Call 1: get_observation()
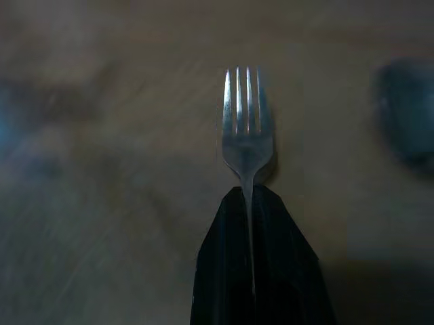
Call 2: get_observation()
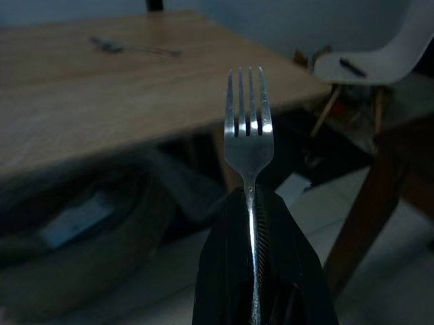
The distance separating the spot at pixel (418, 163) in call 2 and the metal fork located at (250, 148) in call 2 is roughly 30.3 centimeters.
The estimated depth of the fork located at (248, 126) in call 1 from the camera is 12.4 centimeters.
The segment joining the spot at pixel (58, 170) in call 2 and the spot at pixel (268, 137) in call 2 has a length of 25.9 centimeters.
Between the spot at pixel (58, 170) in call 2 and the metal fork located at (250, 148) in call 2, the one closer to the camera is the metal fork located at (250, 148) in call 2.
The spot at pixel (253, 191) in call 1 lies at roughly 9.9 centimeters from the camera.
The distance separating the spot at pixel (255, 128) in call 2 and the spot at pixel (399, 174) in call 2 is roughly 31.2 centimeters.
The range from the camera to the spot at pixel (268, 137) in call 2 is 12.1 centimeters.
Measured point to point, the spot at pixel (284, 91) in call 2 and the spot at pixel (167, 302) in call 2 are 70.9 centimeters apart.
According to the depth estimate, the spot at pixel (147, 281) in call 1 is 9.9 centimeters from the camera.
